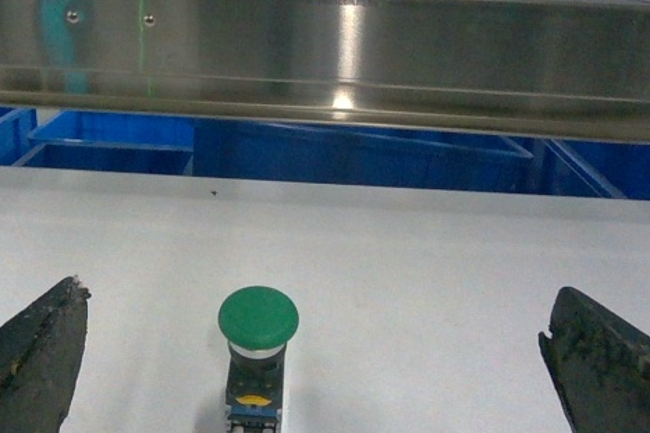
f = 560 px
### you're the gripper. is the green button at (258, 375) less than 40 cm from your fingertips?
yes

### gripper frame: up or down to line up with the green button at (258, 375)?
down

